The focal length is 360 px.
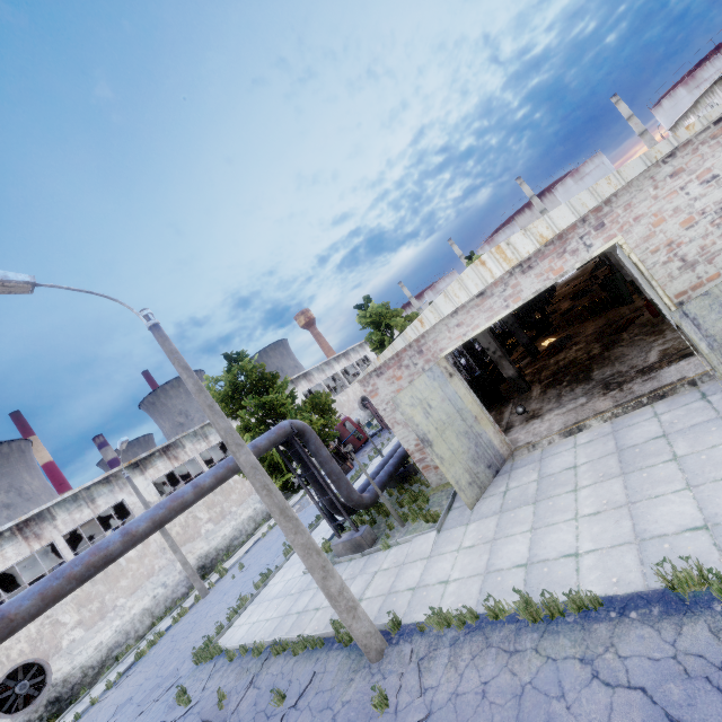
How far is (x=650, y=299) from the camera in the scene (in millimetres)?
13305

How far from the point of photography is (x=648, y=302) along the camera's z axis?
14.3 metres

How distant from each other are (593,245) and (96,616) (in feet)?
99.8

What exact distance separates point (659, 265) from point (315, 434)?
447 inches

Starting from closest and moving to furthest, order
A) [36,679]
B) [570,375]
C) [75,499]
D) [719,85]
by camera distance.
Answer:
[570,375]
[36,679]
[75,499]
[719,85]

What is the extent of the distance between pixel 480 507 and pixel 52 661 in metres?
24.7

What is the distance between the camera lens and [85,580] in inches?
296

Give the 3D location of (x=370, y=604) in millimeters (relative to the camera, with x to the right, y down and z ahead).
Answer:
(252, 6382, 9477)

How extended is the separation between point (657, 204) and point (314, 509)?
2247 centimetres

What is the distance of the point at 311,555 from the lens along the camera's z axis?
24.9 feet

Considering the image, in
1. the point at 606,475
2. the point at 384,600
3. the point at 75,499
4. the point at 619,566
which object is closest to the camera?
the point at 619,566

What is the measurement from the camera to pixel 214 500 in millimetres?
29000

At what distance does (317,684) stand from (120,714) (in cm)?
1178

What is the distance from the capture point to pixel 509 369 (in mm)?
16484

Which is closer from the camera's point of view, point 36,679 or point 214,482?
point 214,482

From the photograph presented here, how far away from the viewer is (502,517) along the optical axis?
360 inches

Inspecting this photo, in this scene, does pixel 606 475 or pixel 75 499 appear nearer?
pixel 606 475

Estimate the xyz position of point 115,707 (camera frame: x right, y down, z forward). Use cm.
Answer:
(-979, 1384, 1441)

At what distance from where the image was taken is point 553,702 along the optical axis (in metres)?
4.70

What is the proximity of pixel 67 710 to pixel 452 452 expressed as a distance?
24.4 m

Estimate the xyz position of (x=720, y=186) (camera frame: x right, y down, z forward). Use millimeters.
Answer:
(7795, -3781, 7832)

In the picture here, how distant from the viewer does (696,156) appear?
310 inches
